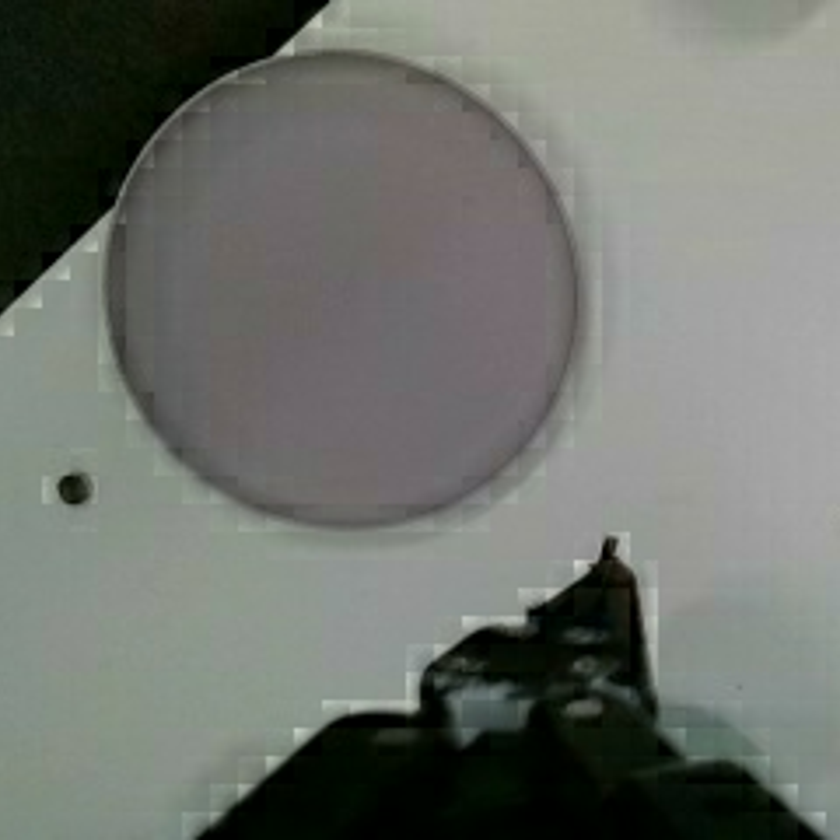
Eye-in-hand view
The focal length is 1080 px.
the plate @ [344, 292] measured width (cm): 23.6
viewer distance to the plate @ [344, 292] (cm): 54.1
